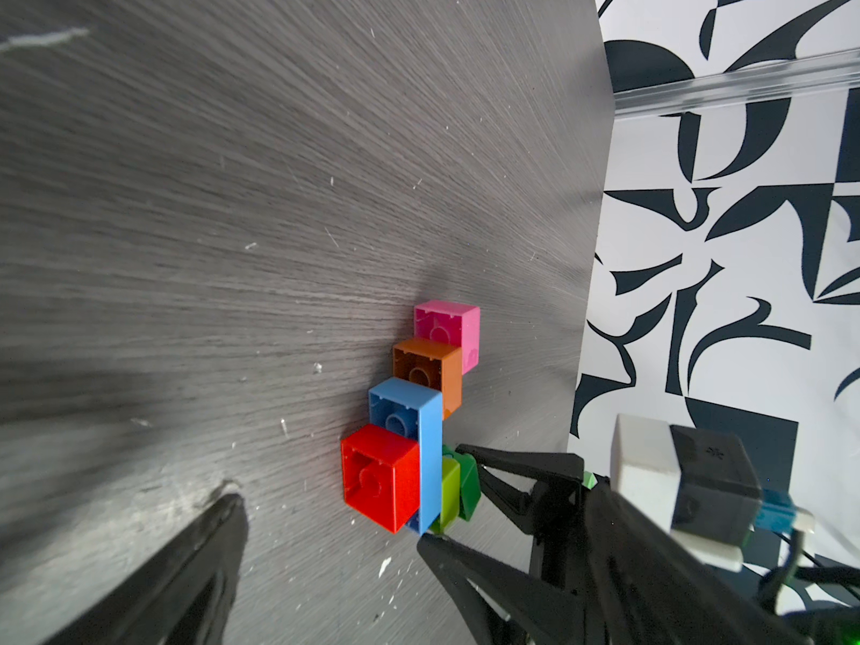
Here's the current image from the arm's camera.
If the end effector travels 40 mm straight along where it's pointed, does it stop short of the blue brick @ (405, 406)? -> Yes.
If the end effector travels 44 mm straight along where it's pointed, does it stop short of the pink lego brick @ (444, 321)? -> Yes.
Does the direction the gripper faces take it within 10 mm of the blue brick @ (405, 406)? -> No.
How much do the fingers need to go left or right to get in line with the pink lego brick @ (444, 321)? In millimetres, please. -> Right: 16 mm.
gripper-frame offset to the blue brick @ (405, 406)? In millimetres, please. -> Left: 4 mm / down: 21 mm / forward: 64 mm.
